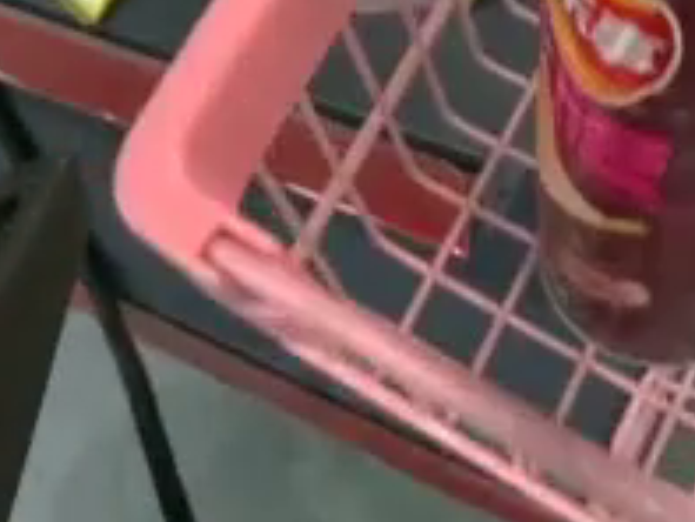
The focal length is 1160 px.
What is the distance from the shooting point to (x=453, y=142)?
0.456m

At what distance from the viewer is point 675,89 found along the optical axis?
0.161m

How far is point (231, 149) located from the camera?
23.4 cm

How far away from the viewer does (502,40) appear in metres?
0.474

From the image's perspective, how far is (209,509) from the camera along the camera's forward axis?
1053 millimetres

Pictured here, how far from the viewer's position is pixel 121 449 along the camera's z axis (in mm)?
1103

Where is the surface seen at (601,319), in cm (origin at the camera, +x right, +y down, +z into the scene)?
(5.7, 1.3, 26.4)

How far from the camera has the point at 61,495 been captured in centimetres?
111.1

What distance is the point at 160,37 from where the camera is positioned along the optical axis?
20.73 inches

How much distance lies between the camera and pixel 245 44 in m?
0.231

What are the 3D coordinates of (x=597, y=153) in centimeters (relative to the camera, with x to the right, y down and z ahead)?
(4.2, -1.8, 19.4)
